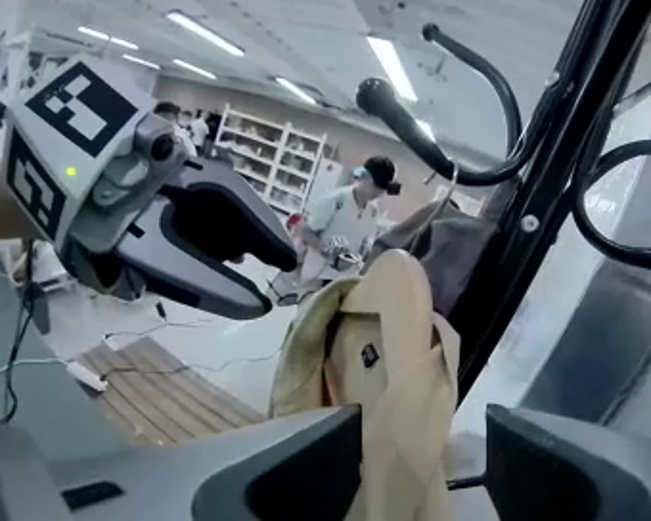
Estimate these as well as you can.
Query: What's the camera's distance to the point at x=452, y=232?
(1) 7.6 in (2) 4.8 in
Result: 1
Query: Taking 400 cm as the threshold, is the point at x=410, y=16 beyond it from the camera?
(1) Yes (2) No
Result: 2
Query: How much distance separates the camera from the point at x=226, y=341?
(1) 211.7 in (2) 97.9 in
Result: 2
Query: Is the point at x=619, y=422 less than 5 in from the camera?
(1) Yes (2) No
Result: 2
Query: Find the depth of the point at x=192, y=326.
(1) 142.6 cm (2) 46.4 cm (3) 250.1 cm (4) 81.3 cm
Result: 3
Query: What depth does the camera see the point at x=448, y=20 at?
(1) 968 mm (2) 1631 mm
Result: 2
